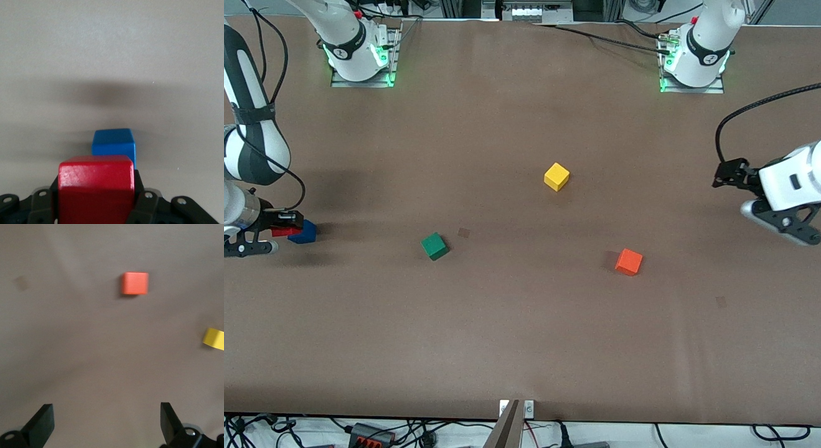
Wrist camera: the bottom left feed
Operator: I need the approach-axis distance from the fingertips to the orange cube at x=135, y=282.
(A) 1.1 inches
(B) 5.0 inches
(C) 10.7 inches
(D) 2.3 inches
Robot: C
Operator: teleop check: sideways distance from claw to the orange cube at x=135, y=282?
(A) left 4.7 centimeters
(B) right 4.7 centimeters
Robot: B
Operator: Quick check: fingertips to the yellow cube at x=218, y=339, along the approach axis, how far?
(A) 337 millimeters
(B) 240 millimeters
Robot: A
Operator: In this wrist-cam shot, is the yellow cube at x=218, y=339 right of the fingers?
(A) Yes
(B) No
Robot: A
